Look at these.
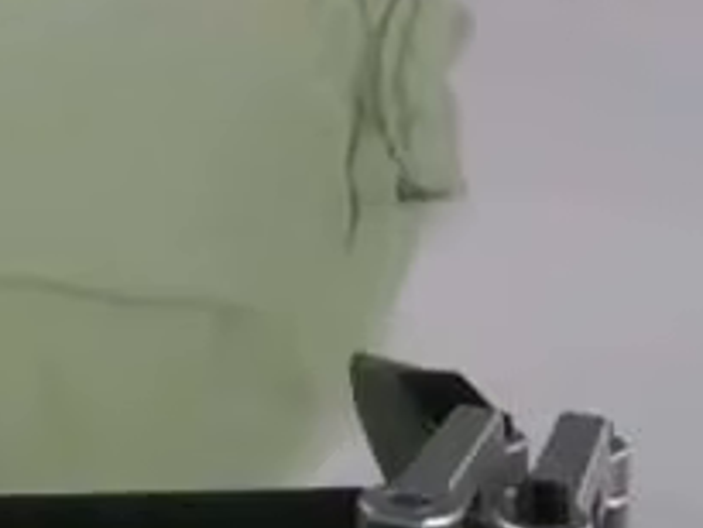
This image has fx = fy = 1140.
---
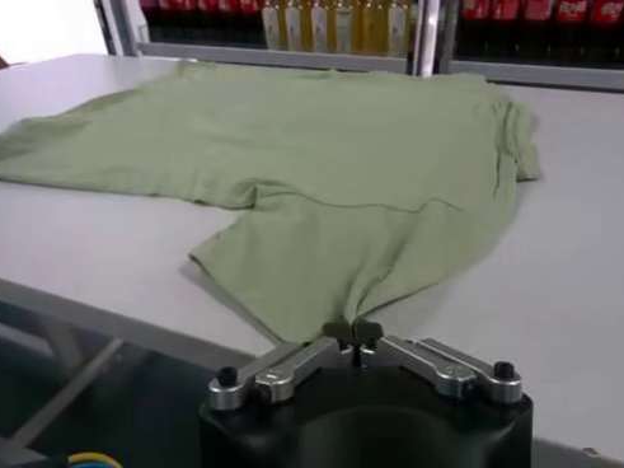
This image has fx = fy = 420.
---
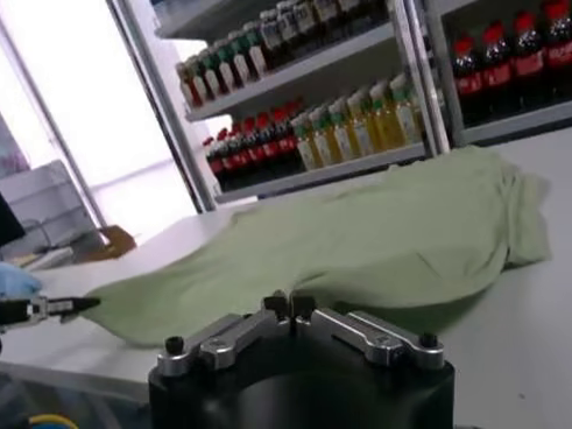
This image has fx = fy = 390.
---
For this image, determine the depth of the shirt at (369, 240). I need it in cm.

51.0

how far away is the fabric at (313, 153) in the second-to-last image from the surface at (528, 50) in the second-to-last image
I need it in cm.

85.2

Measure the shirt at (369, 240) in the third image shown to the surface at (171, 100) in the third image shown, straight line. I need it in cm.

219.7

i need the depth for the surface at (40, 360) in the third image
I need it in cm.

53.8

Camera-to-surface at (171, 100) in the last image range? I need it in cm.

240.6

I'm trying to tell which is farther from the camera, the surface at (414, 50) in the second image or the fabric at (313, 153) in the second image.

surface at (414, 50) in the second image

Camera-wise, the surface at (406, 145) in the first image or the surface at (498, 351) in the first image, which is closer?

surface at (498, 351) in the first image

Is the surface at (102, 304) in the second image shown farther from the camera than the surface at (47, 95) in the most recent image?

no

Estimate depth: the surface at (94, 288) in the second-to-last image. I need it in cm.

27.9

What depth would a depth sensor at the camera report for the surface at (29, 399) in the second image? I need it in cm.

116.0

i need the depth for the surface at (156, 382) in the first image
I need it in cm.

33.5

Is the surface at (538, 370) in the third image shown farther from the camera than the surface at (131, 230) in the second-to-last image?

no

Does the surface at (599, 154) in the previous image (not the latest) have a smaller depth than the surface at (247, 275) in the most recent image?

yes

